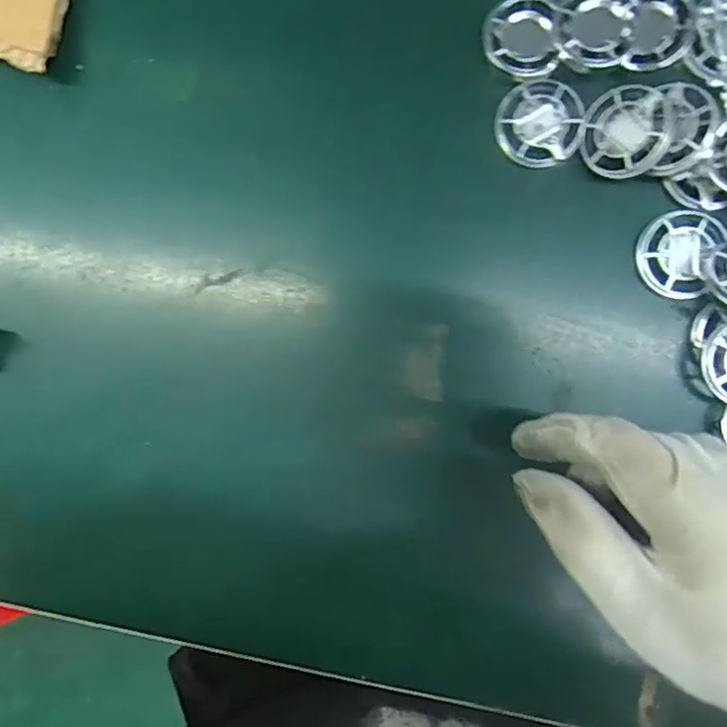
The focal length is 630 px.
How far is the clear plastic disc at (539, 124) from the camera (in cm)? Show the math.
Endpoints: (494, 124), (583, 124)
True size ~ 4.1 cm
Size in the image = 583 - 494 = 89 px
Distance = focal length * true size / size in the image = 630 * 4.1 / 89 = 29.0 cm
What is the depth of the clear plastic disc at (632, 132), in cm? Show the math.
Endpoints: (625, 85), (625, 179)
True size ~ 4.2 cm
Size in the image = 179 - 85 = 94 px
Distance = focal length * true size / size in the image = 630 * 4.2 / 94 = 28.1 cm
